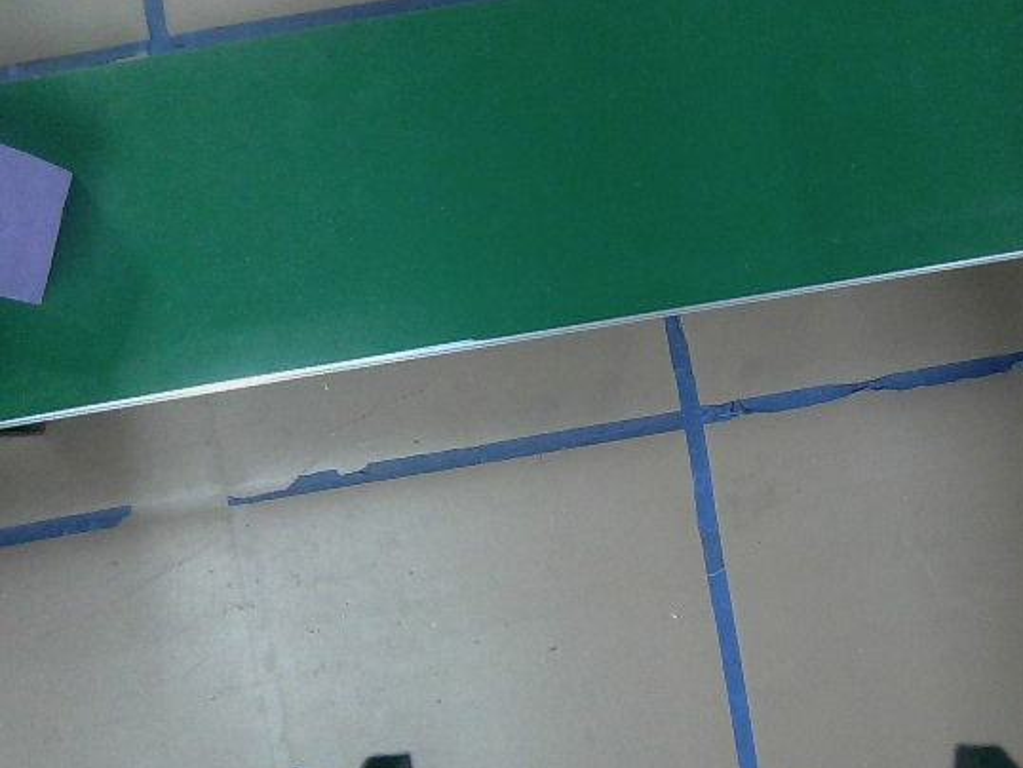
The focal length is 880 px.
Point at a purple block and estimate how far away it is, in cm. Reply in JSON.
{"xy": [31, 183], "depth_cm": 38.2}
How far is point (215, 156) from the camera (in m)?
0.397
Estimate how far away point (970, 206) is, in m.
0.404
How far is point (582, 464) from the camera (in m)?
0.474
